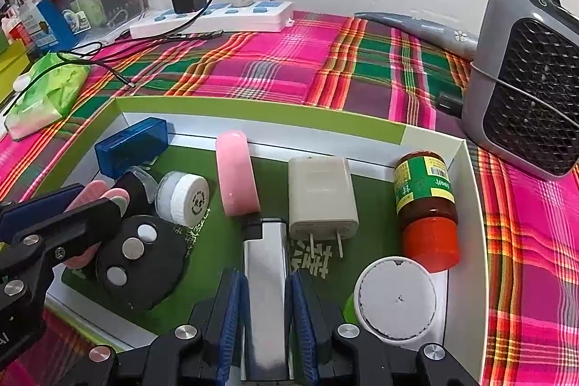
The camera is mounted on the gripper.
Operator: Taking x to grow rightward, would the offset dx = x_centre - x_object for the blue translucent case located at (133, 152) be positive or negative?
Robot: positive
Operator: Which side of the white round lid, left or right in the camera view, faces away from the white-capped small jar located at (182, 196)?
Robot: right
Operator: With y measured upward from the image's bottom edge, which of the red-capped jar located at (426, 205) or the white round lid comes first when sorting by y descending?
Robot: the red-capped jar
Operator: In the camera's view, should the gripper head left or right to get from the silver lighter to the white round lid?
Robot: right
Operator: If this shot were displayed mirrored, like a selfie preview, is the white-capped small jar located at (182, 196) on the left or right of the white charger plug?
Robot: right
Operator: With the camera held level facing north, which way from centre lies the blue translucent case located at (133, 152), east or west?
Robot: west
